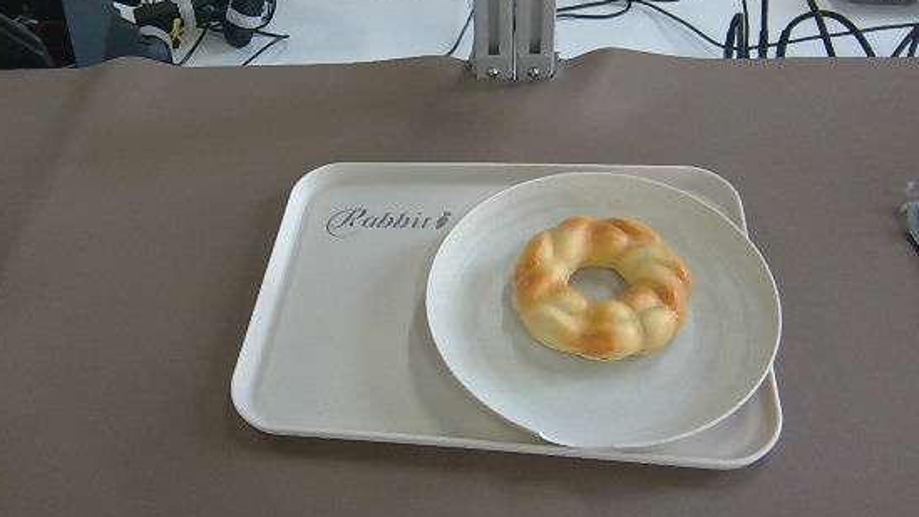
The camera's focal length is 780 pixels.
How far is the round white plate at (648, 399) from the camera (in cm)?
43.7
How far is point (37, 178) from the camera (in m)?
0.627
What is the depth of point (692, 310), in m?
0.461
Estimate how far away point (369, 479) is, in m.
0.425
